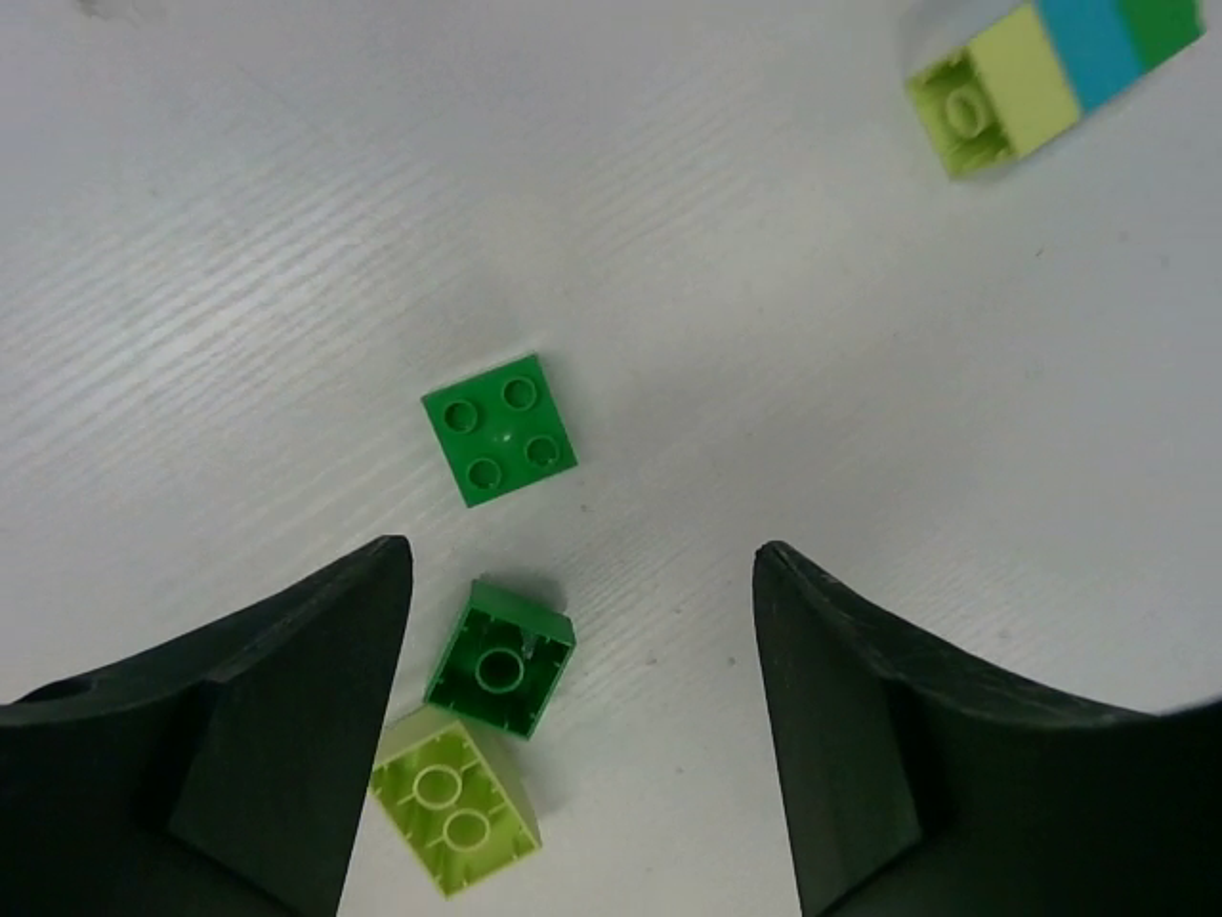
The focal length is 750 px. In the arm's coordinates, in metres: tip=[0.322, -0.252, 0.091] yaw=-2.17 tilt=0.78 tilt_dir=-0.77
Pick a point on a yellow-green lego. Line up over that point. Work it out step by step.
Yellow-green lego: at (447, 784)
Spot straight below the gripper: (546, 501)
Gap right in the image ≈ -0.029 m
Gap up in the image ≈ -0.078 m
Image right, in the arm's axes = (cos(yaw), sin(yaw)) = (cos(-2.17), sin(-2.17)) = (-0.564, -0.826)
Image up, in the arm's axes = (-sin(yaw), cos(yaw)) = (0.826, -0.564)
Move = gap right * image right + gap up * image up = -0.029 * (-0.564, -0.826) + (-0.078) * (0.826, -0.564) = (-0.048, 0.068) m
New position = tip + move = (0.322, -0.252) + (-0.048, 0.068) = (0.274, -0.184) m
Distance to move = sqrt((-0.048)^2 + 0.068^2) = 0.083 m
Lined up to begin with (within 0.02 m)? 0.083 >= 0.02, so no
